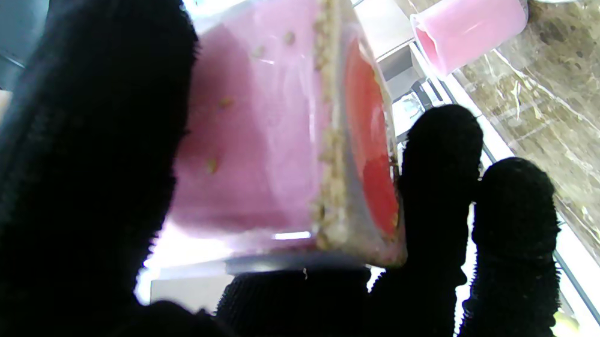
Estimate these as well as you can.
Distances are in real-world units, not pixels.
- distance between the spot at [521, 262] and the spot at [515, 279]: 5 mm
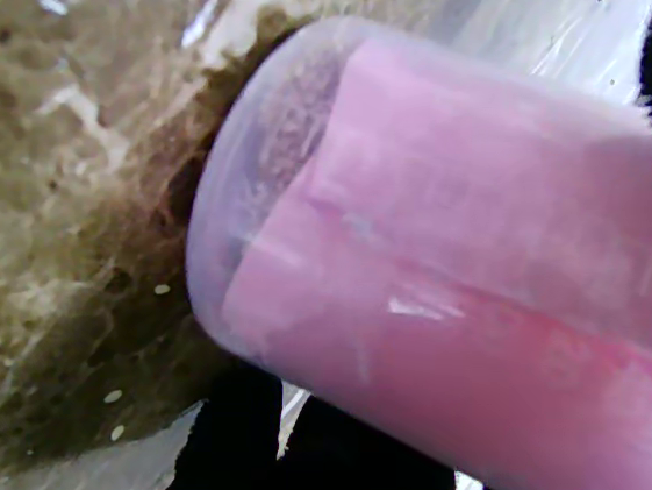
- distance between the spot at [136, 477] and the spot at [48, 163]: 87 mm
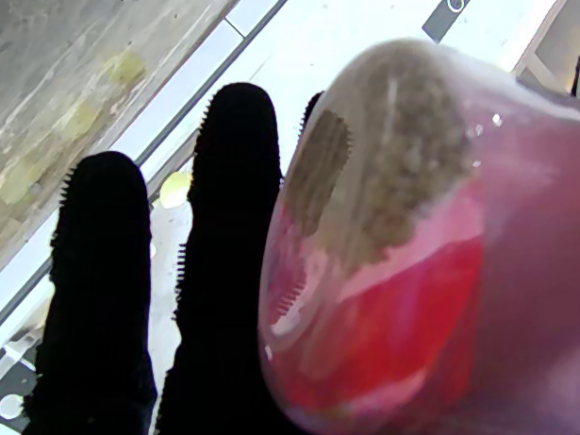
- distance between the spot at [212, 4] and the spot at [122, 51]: 147 mm
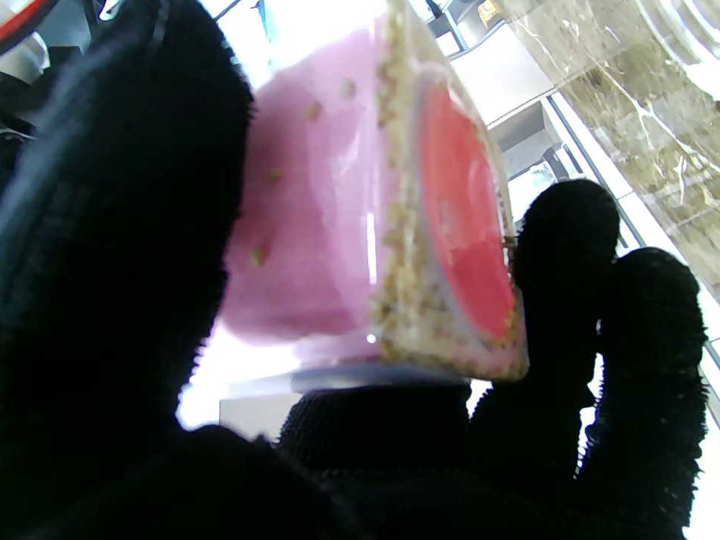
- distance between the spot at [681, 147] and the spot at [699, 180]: 31 mm
